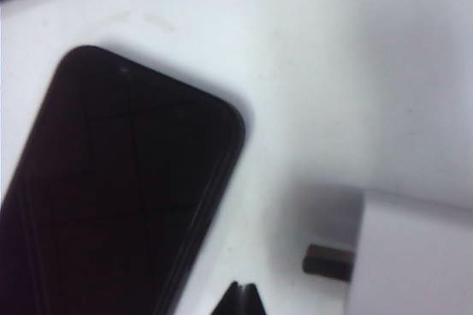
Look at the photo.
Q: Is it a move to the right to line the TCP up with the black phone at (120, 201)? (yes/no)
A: No.
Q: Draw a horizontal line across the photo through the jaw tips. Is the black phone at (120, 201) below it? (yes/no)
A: No.
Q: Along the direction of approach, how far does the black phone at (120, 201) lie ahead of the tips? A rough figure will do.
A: Roughly 2 in.
